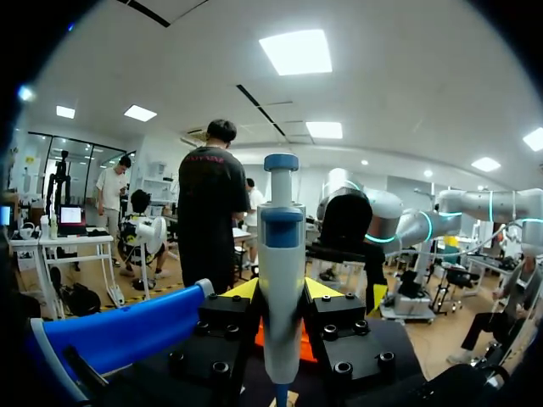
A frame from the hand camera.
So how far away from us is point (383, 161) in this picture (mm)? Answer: 3552 millimeters
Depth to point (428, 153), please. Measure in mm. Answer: 2591 millimeters
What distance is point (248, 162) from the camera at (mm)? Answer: 5578 millimeters
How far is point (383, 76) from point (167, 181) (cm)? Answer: 489.3 centimeters
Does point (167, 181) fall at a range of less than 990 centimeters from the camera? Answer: Yes
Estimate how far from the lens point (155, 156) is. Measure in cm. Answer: 368.6 centimeters
